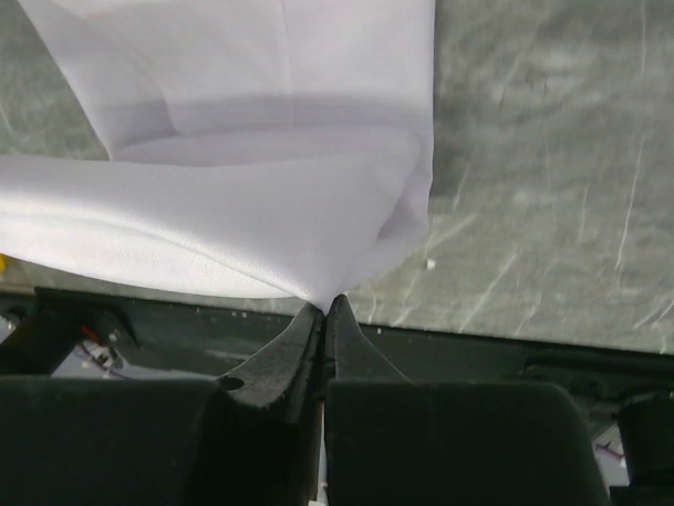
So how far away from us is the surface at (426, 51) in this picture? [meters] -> 0.209 meters
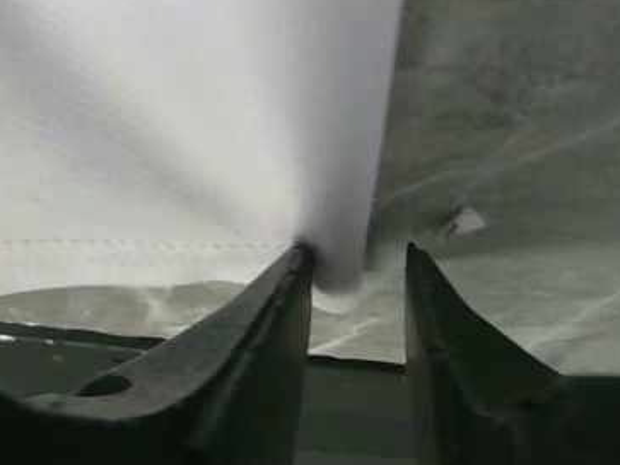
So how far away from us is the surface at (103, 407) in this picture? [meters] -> 0.068 meters
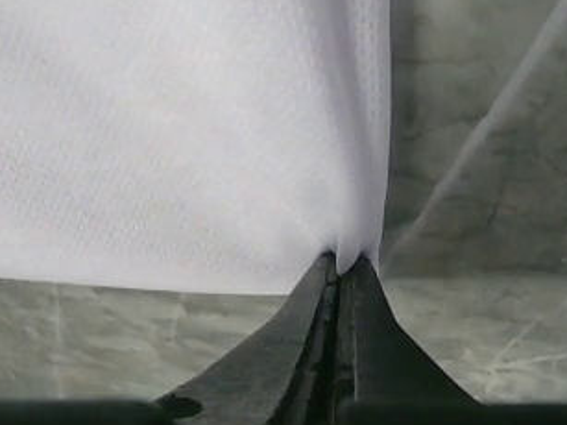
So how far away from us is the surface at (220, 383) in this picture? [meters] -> 0.085 meters
